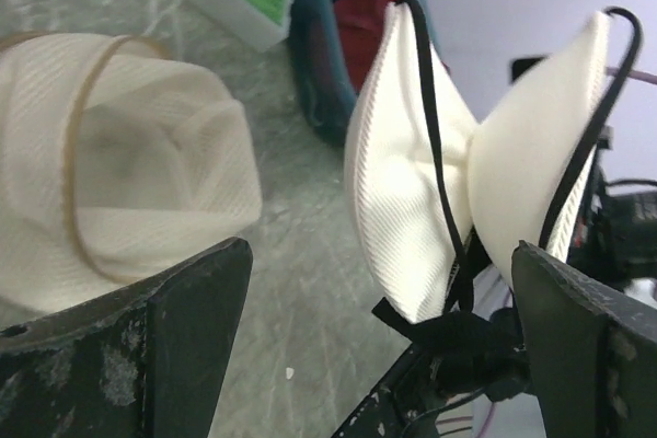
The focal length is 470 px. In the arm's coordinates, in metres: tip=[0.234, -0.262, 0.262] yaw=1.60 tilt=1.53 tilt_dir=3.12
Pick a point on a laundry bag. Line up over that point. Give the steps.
Laundry bag: pixel (98, 170)
Spot straight below the gripper: (47, 367)
Gap right in the picture: about -0.022 m, after correcting for the viewing angle (in raw pixels, the point is right of the landing spot)
Gap up in the picture: about 0.129 m
Picture right, in the arm's axes = (cos(yaw), sin(yaw)) = (cos(1.60), sin(1.60)) = (-0.029, 1.000)
Picture up, in the arm's axes = (-sin(yaw), cos(yaw)) = (-1.000, -0.029)
Move = gap right * picture right + gap up * picture up = -0.022 * (-0.029, 1.000) + 0.129 * (-1.000, -0.029) = (-0.128, -0.026) m
Target = tip + move = (0.234, -0.262) + (-0.128, -0.026) = (0.106, -0.288) m
Distance to move = sqrt((-0.128)^2 + (-0.026)^2) = 0.131 m
Lined up to begin with (within 0.02 m)? 0.131 >= 0.02, so no
